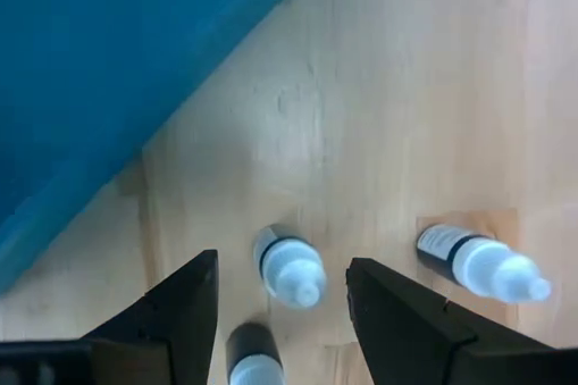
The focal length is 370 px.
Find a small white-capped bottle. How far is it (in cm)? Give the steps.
Pixel: (474, 259)
Edges: (470, 290), (498, 241)
Size in the image = √((498 − 470)² + (290 − 241)²) = 56 px
Real size ≈ 1.7 cm
Distance from the camera = focal length × real size / size in the image = 370 × 1.7 / 56 = 11.2 cm
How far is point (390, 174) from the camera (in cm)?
13.8
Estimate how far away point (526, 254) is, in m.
0.15
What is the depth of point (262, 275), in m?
0.11
